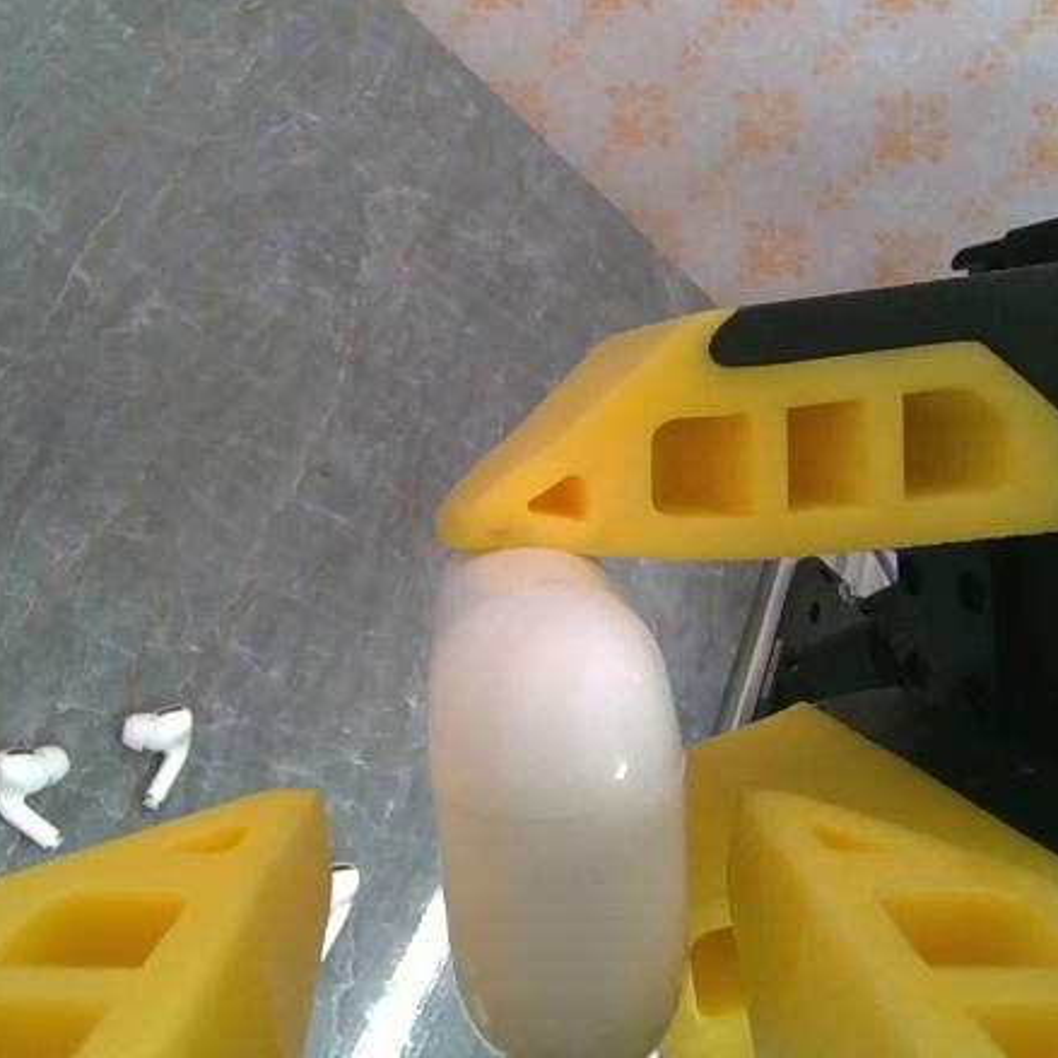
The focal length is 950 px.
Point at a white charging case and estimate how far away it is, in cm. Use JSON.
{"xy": [553, 770], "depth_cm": 7.1}
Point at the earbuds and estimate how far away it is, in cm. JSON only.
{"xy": [27, 789], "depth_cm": 28.7}
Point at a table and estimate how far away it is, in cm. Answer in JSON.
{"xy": [46, 263], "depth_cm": 39.1}
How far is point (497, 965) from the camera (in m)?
0.075
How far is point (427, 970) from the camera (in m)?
0.338
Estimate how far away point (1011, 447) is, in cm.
9.1
